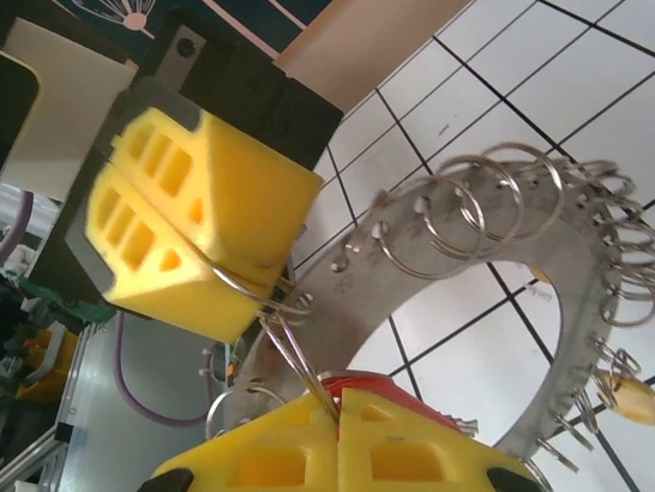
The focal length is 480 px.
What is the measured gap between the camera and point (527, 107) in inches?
17.57

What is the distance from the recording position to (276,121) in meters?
0.168

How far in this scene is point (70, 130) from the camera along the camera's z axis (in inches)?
5.97

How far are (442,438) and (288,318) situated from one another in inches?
1.90

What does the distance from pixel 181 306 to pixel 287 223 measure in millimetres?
29

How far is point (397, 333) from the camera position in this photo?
0.415m

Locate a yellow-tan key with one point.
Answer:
[631, 395]

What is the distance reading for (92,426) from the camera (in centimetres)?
73.9

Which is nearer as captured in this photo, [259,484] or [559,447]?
[259,484]

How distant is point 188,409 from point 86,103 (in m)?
0.500

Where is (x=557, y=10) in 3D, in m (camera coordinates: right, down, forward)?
(0.239, -0.245, 0.487)

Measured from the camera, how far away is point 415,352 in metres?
0.392

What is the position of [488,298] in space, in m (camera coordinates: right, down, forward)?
(0.126, 0.041, 0.370)

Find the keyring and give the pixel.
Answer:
(413, 299)

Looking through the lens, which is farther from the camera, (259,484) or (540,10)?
(540,10)

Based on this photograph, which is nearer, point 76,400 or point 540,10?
point 540,10

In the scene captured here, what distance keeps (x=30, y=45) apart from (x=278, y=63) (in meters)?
0.571

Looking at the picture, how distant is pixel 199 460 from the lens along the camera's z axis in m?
0.066

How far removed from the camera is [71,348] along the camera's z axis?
3247 millimetres
